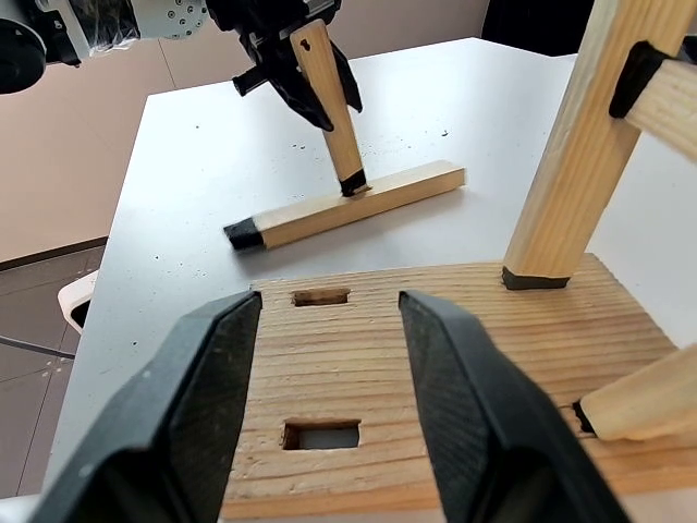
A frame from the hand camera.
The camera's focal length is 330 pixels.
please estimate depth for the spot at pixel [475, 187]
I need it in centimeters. 33.0
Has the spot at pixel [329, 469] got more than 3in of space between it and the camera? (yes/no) yes
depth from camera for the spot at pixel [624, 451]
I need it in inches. 5.6
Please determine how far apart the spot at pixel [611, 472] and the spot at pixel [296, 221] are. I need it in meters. 0.256
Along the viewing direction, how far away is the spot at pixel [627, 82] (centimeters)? 13.7
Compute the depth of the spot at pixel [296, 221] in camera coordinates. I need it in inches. 11.5
